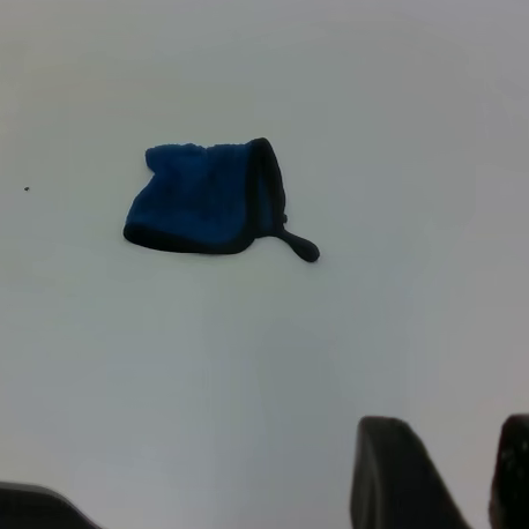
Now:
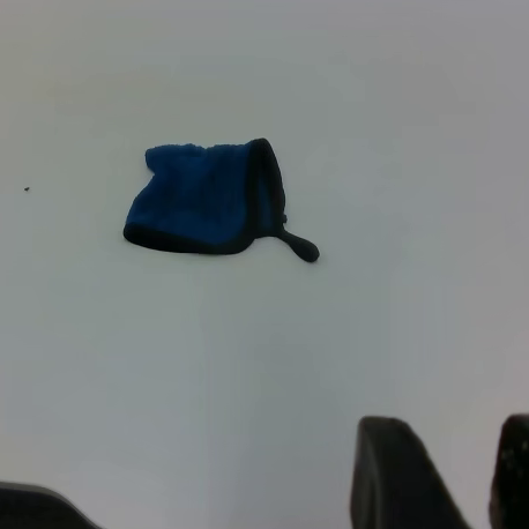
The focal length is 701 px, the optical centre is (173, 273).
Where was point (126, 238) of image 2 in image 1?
[126, 238]
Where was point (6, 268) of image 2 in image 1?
[6, 268]
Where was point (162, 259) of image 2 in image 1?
[162, 258]
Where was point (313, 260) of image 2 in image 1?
[314, 260]
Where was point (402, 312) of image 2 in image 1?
[403, 312]
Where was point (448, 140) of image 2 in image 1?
[449, 140]
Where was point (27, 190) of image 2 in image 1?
[26, 189]
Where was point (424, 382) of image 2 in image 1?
[425, 382]
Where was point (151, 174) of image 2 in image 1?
[151, 174]
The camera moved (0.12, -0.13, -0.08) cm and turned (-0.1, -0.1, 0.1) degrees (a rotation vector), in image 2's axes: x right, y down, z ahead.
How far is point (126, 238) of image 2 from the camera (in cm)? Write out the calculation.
Same point in image 1: (126, 238)
Lens distortion: small
Corrected for the turn = (126, 238) rotated by (0.1, 0.1, -0.1) degrees = (127, 237)
Disparity in x = 127 - 126 = 1 px, too small to triangulate
Depth by eye ~ 56.4 cm
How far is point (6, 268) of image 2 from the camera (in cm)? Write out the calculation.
Same point in image 1: (6, 268)
Lens distortion: small
Corrected for the turn = (6, 268) rotated by (0.1, 0.1, -0.1) degrees = (7, 267)
Disparity in x = 7 - 6 = 1 px, too small to triangulate
Depth by eye ~ 55.1 cm
